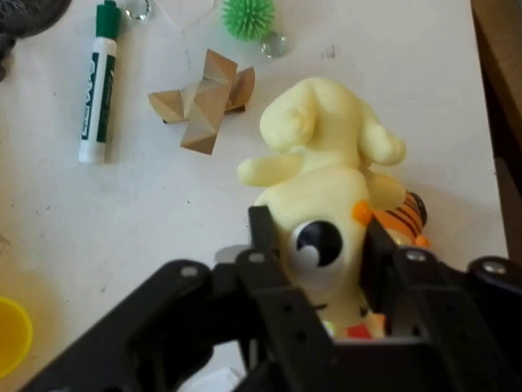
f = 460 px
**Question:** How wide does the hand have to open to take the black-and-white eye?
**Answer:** 1.6 cm

